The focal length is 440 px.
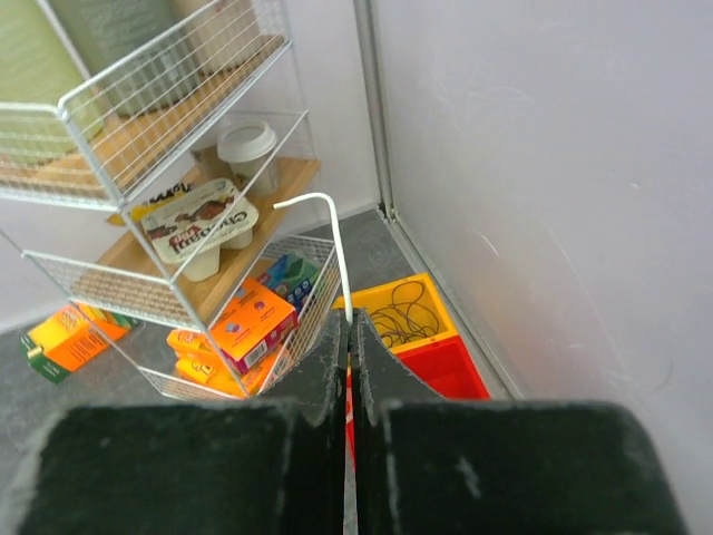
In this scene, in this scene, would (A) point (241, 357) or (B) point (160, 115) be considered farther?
(A) point (241, 357)

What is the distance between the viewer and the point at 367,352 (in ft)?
0.333

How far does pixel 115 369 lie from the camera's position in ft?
2.358

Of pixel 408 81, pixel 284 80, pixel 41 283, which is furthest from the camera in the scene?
pixel 41 283

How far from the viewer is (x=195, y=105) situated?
1.298 feet

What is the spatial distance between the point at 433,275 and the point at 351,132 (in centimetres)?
30.7

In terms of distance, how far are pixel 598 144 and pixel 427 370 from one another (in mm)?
366

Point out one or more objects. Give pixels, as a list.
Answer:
- white cable [337, 232]

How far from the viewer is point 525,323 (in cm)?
53.7

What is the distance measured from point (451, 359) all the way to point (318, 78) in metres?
0.500

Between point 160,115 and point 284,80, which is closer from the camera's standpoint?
point 160,115

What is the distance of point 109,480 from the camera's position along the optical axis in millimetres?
30

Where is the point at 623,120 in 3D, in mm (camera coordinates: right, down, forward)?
(185, -101, 296)

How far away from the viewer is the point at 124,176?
32.3cm

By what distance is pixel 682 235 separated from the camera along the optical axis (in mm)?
283

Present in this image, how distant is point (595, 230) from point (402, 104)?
411 millimetres

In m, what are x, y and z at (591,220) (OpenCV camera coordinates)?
(0.197, -0.040, 0.361)

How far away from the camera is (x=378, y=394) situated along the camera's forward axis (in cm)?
7.9
